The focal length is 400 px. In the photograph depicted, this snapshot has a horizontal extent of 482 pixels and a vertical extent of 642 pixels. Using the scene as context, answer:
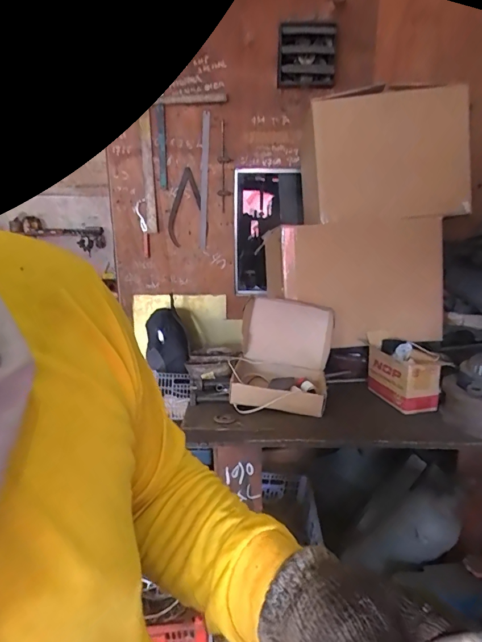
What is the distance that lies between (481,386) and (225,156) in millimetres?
1346

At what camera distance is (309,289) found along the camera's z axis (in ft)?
6.671

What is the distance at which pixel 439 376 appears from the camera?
114.3 cm

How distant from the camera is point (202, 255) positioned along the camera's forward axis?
195.2 centimetres

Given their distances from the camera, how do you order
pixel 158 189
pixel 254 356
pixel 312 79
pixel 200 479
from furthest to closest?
1. pixel 158 189
2. pixel 312 79
3. pixel 254 356
4. pixel 200 479

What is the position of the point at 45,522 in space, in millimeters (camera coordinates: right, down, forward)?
(-83, 86, 172)

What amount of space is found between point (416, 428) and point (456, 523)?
235mm

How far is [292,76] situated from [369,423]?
1.384 m

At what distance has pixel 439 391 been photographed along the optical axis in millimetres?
1143

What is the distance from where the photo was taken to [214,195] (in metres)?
1.829

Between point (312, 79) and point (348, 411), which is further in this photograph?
point (312, 79)

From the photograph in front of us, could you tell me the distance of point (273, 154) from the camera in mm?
1788

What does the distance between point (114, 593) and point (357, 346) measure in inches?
49.56

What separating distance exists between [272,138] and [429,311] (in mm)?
978

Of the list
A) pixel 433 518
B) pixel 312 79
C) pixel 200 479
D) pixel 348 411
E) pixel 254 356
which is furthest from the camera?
pixel 312 79

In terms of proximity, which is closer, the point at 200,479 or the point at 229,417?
the point at 200,479

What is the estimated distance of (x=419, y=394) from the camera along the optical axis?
1.148 metres

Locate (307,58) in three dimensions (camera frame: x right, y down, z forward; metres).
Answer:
(0.265, -1.043, 1.607)

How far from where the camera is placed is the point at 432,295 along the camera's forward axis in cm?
148.1

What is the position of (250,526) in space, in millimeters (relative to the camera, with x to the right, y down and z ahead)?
(7, 152, 298)

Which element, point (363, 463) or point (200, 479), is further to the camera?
point (363, 463)

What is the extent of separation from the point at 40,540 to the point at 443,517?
42.74 inches

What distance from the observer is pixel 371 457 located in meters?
1.600
